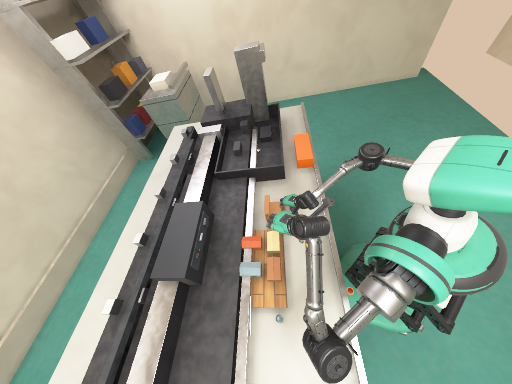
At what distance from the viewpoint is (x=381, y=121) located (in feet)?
8.038

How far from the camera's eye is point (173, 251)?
0.808 m

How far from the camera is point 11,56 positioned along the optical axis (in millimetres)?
1727

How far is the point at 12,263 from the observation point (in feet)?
5.310

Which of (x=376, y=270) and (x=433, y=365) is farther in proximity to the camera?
(x=433, y=365)

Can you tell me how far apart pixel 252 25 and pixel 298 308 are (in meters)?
3.206

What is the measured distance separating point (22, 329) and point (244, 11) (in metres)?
4.082

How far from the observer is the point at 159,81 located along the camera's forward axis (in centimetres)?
230.4

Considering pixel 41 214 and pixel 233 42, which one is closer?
pixel 41 214

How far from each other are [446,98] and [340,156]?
5.760 ft

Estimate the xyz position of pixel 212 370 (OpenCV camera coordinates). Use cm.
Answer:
(-16.0, 65.7, 67.2)

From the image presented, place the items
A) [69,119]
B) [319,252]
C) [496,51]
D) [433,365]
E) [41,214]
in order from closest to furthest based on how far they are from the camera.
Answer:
[319,252], [433,365], [41,214], [69,119], [496,51]

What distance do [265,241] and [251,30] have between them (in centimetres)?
290.0

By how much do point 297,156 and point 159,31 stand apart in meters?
2.890

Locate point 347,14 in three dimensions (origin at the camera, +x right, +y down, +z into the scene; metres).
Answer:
(1.168, -2.267, 2.331)

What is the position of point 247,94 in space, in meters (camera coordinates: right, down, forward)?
(-0.067, -0.772, 1.445)

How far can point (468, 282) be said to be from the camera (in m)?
0.510

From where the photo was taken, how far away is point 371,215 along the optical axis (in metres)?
1.738

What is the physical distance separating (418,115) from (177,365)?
338.2 cm

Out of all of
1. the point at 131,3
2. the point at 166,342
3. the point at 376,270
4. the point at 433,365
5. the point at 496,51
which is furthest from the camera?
the point at 496,51

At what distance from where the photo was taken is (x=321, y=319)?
445 mm

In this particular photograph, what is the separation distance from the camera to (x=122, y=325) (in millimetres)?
747
